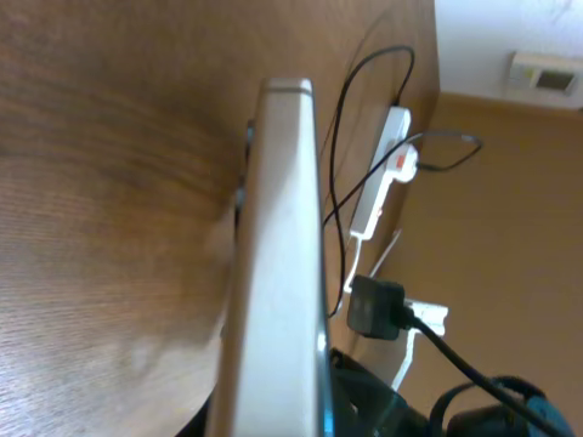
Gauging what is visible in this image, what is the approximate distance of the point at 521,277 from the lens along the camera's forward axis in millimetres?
845

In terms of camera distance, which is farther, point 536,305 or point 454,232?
point 454,232

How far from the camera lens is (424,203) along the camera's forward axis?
963 millimetres

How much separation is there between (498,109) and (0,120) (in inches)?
39.77

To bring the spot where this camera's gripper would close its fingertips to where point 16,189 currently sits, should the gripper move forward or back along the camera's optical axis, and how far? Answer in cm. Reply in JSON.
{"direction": "forward", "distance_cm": 5.8}

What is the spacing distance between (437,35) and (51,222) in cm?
78.1

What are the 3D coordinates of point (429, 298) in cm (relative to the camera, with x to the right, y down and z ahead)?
(31.9, 18.4, 91.5)

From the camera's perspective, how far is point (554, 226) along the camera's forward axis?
83.7cm

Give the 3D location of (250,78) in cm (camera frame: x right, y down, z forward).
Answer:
(-2.8, -9.5, 26.8)

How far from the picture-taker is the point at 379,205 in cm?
61.3

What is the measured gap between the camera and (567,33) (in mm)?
631

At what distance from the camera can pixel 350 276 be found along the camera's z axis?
2.194 ft

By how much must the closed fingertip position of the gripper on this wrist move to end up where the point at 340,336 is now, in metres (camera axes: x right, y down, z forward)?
(0.096, 0.194, 0.665)

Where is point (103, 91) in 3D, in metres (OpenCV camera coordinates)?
(-0.084, -0.057, 0.174)

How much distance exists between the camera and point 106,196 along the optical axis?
191 mm

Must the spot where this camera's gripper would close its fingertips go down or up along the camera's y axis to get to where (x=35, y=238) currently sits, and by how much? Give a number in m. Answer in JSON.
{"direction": "up", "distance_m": 0.025}

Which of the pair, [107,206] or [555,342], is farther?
[555,342]

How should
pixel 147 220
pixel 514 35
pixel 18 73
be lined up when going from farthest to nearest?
1. pixel 514 35
2. pixel 147 220
3. pixel 18 73

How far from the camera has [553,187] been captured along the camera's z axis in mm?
851

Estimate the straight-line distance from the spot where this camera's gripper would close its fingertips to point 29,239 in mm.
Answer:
130

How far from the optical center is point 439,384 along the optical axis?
879 millimetres

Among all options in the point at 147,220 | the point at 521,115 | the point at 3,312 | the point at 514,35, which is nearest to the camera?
the point at 3,312

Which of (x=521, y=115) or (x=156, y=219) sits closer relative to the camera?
(x=156, y=219)

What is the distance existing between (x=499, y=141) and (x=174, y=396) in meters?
0.90

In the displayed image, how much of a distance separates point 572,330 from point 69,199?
3.084ft

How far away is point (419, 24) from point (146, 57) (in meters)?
0.55

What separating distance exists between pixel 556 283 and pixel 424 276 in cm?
26.4
